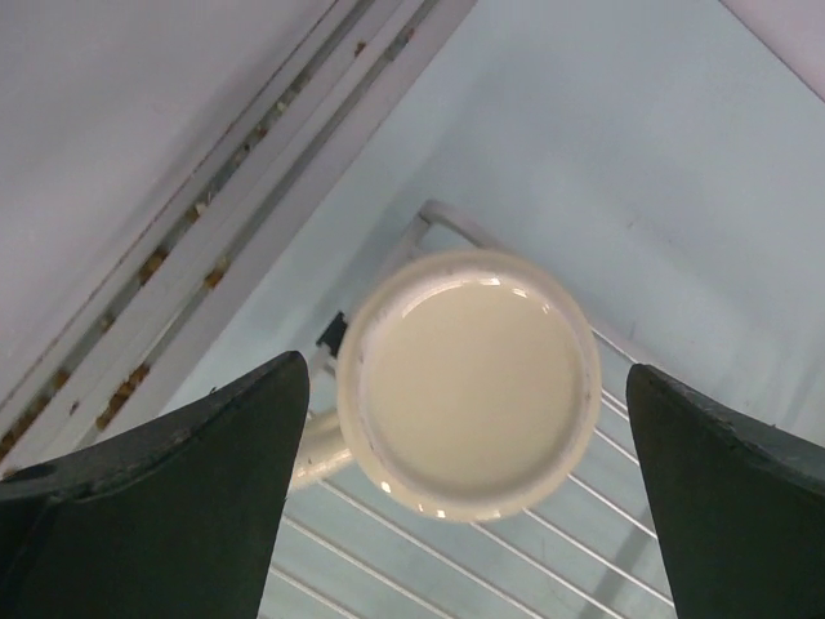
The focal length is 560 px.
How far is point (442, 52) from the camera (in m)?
0.339
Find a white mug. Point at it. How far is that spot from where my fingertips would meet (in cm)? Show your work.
Where the fingertips would meet: pixel (465, 377), depth ≈ 14.9 cm
White mug: pixel (462, 422), depth ≈ 20.1 cm
Ahead = object depth − fingertip depth = 20.1 − 14.9 = 5.2 cm
Right of the fingertips ≈ -0.2 cm
Down from the fingertips ≈ 2.2 cm
Total distance = √(ahead² + right² + down²) = √(5.2² + (-0.2)² + 2.2²) = 5.6 cm
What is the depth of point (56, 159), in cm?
24.7
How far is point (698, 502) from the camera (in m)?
0.103
